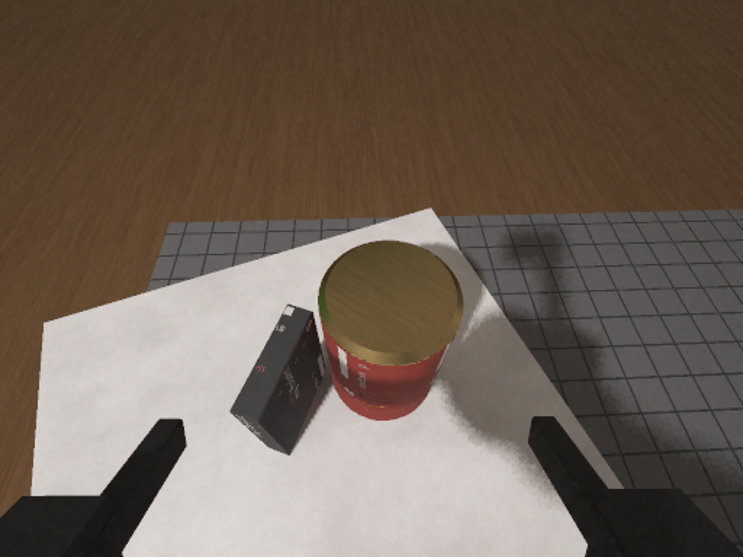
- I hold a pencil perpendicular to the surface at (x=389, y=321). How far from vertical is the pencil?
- 0°
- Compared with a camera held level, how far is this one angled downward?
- 56°
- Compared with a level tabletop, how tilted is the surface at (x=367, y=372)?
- 90°
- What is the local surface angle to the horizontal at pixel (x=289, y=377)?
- 89°
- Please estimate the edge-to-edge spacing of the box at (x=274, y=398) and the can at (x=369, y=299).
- 0.4 cm
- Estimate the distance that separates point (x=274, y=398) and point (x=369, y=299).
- 6.7 cm
